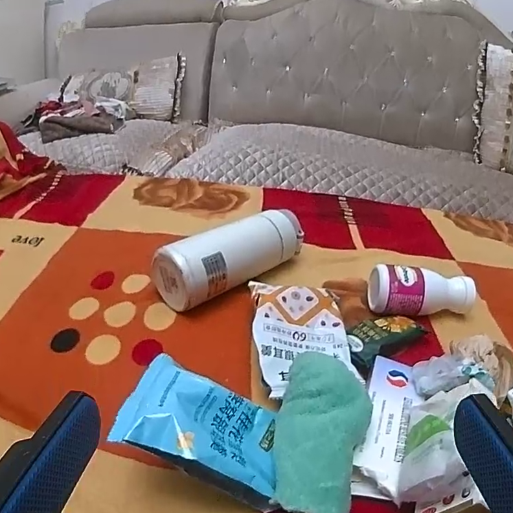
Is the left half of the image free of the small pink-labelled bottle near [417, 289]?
yes
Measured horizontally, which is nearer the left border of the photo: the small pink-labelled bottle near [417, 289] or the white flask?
the white flask
